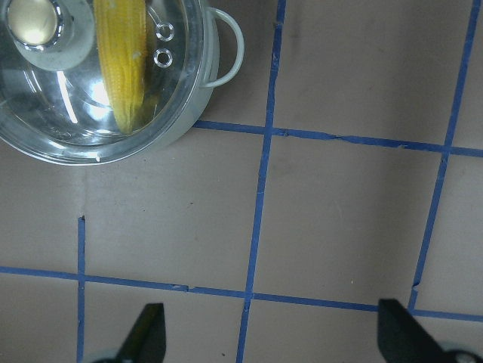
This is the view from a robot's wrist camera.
Give the along-axis distance from the fingertip plane to the lid at (99, 75). Write numbers in words.
Answer: eight inches
tool tip to the corn at (119, 18), distance please
Write numbers in words.
Answer: eleven inches
hmm, the lid at (99, 75)... left of my hand or right?
Answer: left
In this wrist-cam shot, should you move up or down to point straight at the lid at (99, 75)?
Answer: up
